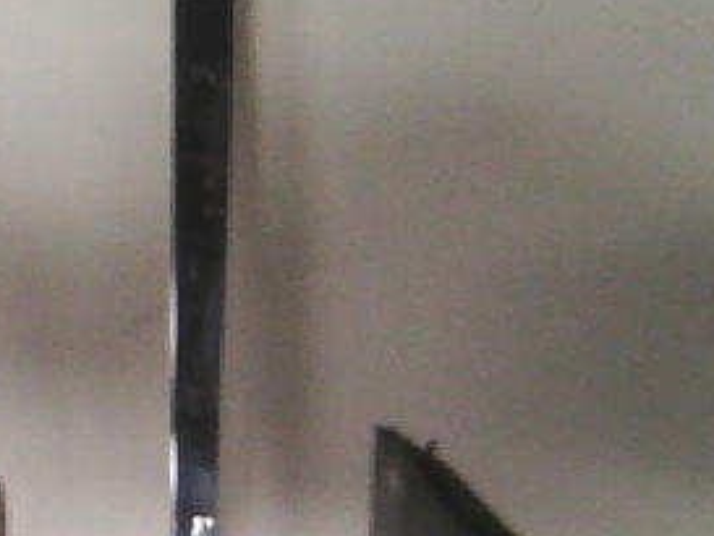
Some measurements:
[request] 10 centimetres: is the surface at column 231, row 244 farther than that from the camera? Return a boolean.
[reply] true
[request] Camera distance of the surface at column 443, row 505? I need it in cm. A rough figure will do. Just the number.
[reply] 11
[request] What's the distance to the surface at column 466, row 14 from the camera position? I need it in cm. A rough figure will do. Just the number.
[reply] 17
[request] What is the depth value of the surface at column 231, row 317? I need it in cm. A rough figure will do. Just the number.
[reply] 17
